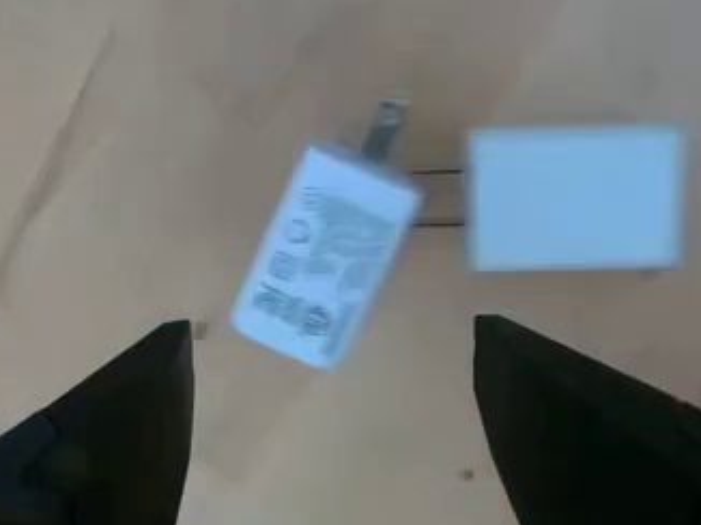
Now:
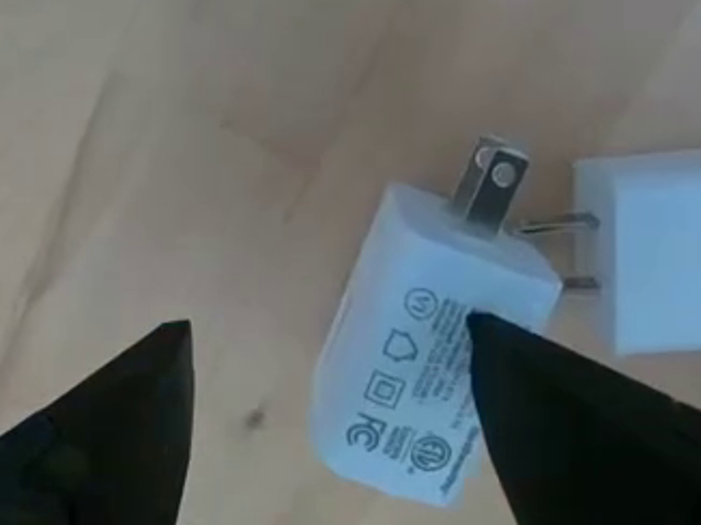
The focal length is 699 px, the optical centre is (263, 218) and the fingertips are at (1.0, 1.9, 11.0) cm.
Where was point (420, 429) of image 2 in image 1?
[309, 300]
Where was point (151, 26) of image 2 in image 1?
[143, 3]
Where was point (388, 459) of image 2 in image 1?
[284, 323]
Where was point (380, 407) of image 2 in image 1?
[279, 280]
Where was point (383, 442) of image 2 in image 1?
[281, 309]
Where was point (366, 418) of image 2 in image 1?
[268, 288]
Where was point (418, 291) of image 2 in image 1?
[310, 189]
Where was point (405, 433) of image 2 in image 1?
[298, 303]
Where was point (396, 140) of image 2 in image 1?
[322, 101]
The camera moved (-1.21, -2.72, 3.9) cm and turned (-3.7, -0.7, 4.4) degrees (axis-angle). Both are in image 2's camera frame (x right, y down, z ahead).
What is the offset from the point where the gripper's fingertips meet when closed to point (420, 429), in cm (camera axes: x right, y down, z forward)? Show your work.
In image 1: (309, 300)
Lens distortion: small
With the camera's turn undone = (309, 300) rotated by (3.7, 0.7, -4.4) degrees = (322, 251)
Disparity in y = 251 − 429 = -178 px
Pixels from centre = 251 − 218 = 33 px
Depth = (focal length × move down − pixels from centre × move ahead) / disparity = (699 × (-2.72) − 33 × 3.9) / (-178) = (-1901.28 − 128.7) / (-178) = -2029.98 / (-178) = 11.4 cm
Right of the camera = (x − centre x) × depth / focal length = (420 − 263) × 11.4 / 699 = 2.6 cm
Down from the camera = (y − centre y) × depth / focal length = (429 − 218) × 11.4 / 699 = 3.4 cm
From the fingertips = (right, down, depth) − fingertips = (2.6, 3.4, 11.4) − (1.0, 1.9, 11.0) = (1.6, 1.5, 0.4) cm
Between the fingers? maybe
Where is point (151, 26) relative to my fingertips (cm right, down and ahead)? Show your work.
In image 1: (143, 3)
Lens distortion: small
With the camera's turn undone = (143, 3) rotated by (3.7, 0.7, -4.4) degrees = (131, -37)
Disparity in y = -37 − 26 = -63 px
Pixels from centre = -37 − 218 = -255 px
Depth = (focal length × move down − pixels from centre × move ahead) / disparity = (699 × (-2.72) − (-255) × 3.9) / (-63) = (-1901.28 − (-994.5)) / (-63) = -906.78 / (-63) = 14.4 cm
Right of the camera = (x − centre x) × depth / focal length = (151 − 263) × 14.4 / 699 = -2.3 cm
Down from the camera = (y − centre y) × depth / focal length = (26 − 218) × 14.4 / 699 = -4.0 cm
From the fingertips = (right, down, depth) − fingertips = (-2.3, -4.0, 14.4) − (1.0, 1.9, 11.0) = (-3.3, -5.9, 3.4) cm
Between the fingers? no
